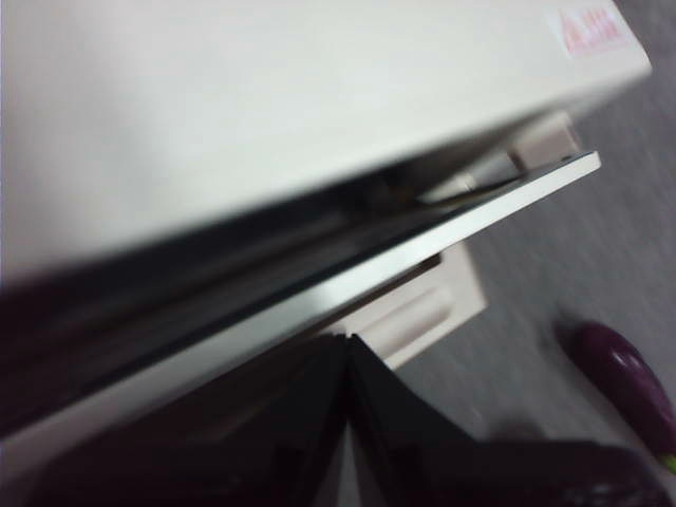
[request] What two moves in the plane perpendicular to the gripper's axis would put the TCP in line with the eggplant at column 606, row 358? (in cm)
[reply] 22.1 centimetres to the right, 15.7 centimetres down
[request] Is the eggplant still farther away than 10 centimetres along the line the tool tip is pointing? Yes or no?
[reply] yes
